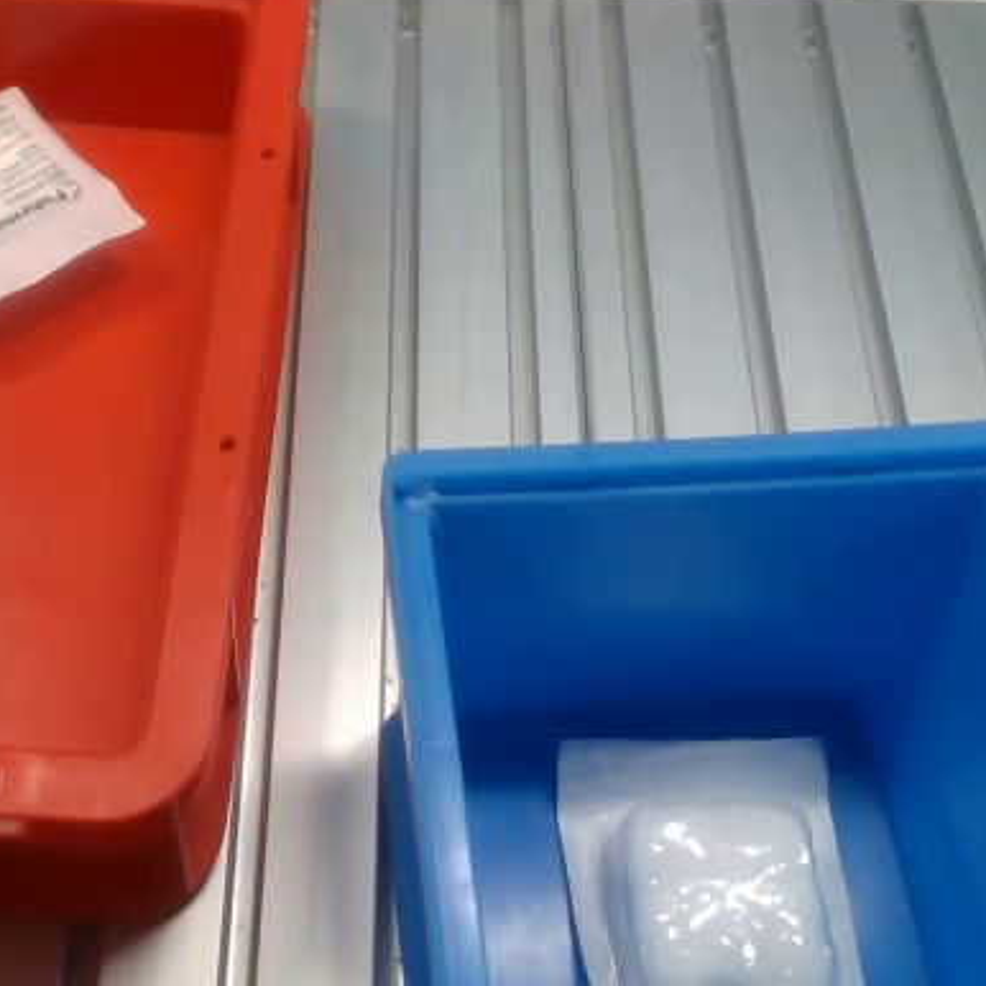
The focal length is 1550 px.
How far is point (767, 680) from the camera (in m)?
0.43
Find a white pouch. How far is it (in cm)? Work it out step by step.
Pixel: (703, 869)
Edge pixels: (568, 864), (839, 862)
Apparent size = √((839 - 568)² + (864 - 862)²) = 271 px
Actual size ≈ 7.1 cm
Depth = focal length · actual size / apparent size = 1550 · 7.1 / 271 = 40.6 cm
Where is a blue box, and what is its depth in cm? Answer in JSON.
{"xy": [874, 591], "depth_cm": 39.3}
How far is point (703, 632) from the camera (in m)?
0.41
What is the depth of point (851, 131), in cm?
58.6
